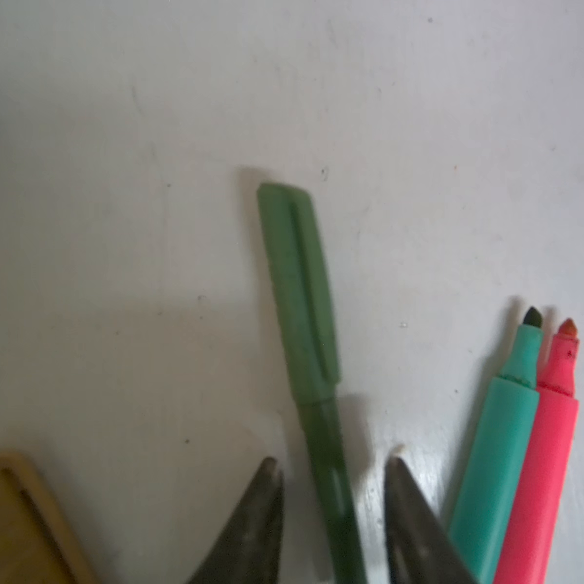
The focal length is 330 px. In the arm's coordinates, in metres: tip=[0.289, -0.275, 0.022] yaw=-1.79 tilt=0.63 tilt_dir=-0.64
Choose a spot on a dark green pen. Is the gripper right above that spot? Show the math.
Dark green pen: pixel (327, 470)
Spot straight below the gripper: (333, 473)
Offset right in the image ≈ -0.002 m
Offset up in the image ≈ 0.002 m
Image right, in the arm's axes = (cos(yaw), sin(yaw)) = (cos(-1.79), sin(-1.79)) = (-0.217, -0.976)
Image up, in the arm's axes = (-sin(yaw), cos(yaw)) = (0.976, -0.217)
Move = offset right · image right + offset up · image up = -0.002 · (-0.217, -0.976) + 0.002 · (0.976, -0.217) = (0.002, 0.002) m
Goal = tip + move = (0.289, -0.275) + (0.002, 0.002) = (0.291, -0.273) m
Distance to move = √(0.002² + 0.002²) = 0.003 m
Lined up (within 0.02 m)? 0.003 < 0.02, so yes
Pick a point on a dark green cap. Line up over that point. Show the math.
Dark green cap: pixel (300, 287)
Spot straight below the gripper: (333, 473)
Offset right in the image ≈ -0.012 m
Offset up in the image ≈ 0.052 m
Image right, in the arm's axes = (cos(yaw), sin(yaw)) = (cos(-1.79), sin(-1.79)) = (-0.217, -0.976)
Image up, in the arm's axes = (-sin(yaw), cos(yaw)) = (0.976, -0.217)
Move = offset right · image right + offset up · image up = -0.012 · (-0.217, -0.976) + 0.052 · (0.976, -0.217) = (0.053, 0.000) m
Goal = tip + move = (0.289, -0.275) + (0.053, 0.000) = (0.342, -0.275) m
Distance to move = √(0.053² + 0.000²) = 0.053 m
Lined up before the move (within 0.02 m)? 0.053 ≥ 0.02, so no
